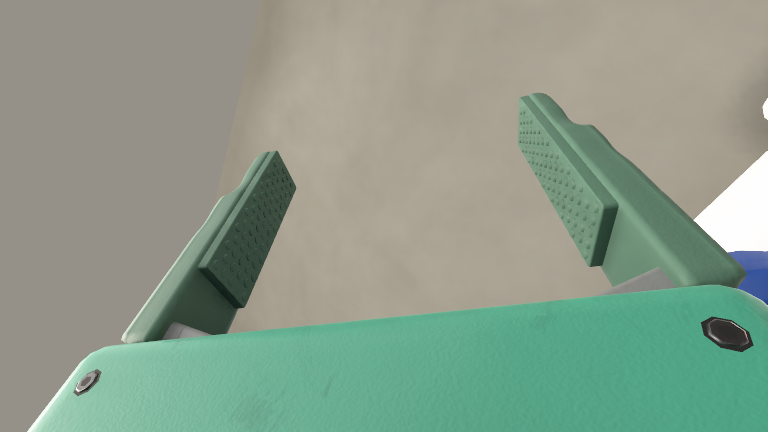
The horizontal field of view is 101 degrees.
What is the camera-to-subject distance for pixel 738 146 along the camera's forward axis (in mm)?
307

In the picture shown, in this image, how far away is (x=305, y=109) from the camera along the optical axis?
25.78 inches

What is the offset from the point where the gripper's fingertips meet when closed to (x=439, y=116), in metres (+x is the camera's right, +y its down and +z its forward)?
(0.079, -0.120, 0.341)

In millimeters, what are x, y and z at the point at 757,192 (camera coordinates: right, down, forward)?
(237, -15, 203)

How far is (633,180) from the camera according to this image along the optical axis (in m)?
0.08

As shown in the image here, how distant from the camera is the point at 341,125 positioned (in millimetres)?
603

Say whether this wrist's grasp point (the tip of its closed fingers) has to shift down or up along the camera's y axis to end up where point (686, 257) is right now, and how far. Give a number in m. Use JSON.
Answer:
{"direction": "down", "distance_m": 0.038}

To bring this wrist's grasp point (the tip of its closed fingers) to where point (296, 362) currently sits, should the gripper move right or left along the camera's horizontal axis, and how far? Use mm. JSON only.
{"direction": "left", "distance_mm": 18}

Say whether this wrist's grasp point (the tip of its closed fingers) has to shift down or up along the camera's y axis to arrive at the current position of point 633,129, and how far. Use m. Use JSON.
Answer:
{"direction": "up", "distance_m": 0.065}

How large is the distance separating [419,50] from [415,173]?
0.19 metres

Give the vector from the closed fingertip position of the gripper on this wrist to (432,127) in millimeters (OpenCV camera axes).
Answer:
(70, -106, 350)

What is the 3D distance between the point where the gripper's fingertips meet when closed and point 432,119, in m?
0.37

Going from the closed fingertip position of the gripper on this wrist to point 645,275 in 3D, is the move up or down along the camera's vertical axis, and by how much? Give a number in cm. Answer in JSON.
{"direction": "down", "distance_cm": 4.2}

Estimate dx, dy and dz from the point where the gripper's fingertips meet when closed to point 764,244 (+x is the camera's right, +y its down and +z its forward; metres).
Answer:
(0.228, 0.048, 0.052)

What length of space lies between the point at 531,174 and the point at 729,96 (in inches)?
7.39

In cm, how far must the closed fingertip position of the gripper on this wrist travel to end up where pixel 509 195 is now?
34.0

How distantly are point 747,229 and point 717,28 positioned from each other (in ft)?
0.76

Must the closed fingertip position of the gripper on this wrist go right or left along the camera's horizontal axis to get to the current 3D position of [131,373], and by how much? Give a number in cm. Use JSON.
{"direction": "left", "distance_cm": 4.8}

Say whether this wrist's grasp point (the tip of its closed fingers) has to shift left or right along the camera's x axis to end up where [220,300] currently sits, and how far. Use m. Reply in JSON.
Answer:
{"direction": "left", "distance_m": 0.057}

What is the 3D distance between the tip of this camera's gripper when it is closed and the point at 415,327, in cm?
10.6
